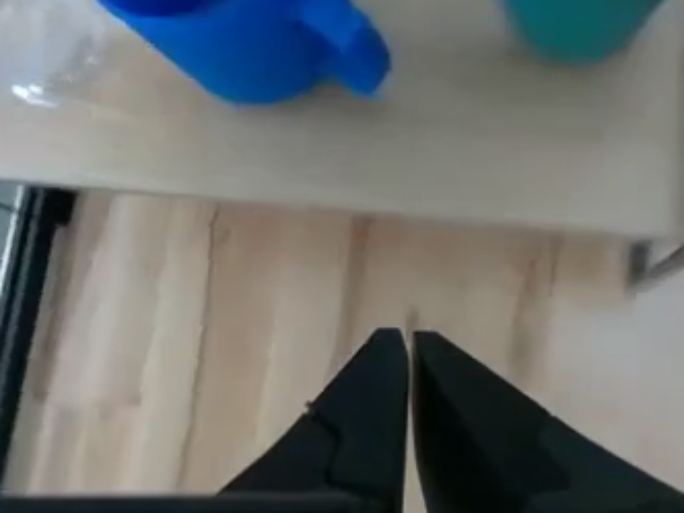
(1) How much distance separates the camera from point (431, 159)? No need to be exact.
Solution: 28 centimetres
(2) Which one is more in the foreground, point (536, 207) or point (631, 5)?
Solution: point (631, 5)
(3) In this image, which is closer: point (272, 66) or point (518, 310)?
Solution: point (272, 66)
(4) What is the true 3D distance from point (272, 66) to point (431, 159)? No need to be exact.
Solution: 8 centimetres
